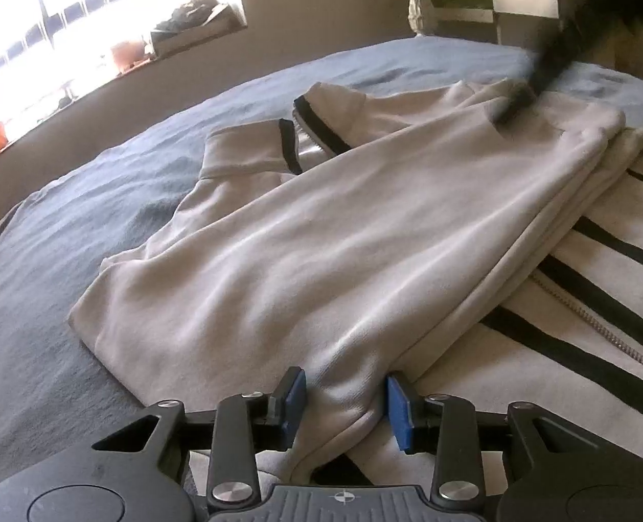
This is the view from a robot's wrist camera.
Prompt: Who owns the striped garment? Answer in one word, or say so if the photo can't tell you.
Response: Unknown

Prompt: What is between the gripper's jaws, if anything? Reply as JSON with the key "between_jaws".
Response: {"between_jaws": "pale beige fabric"}

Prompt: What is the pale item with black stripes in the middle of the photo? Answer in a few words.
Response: A folded piece of clothing

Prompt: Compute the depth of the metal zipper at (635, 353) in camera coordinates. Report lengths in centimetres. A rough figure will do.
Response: About 13 centimetres.

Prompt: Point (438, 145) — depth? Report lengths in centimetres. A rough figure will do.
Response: About 28 centimetres.

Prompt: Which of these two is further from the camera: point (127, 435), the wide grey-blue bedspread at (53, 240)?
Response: The wide grey-blue bedspread at (53, 240).

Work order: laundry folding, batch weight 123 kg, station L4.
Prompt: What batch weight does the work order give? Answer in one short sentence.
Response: The work order gives a batch weight of 123 kg.

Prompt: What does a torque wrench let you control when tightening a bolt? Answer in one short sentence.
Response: It lets you control how much torque is applied to the bolt.

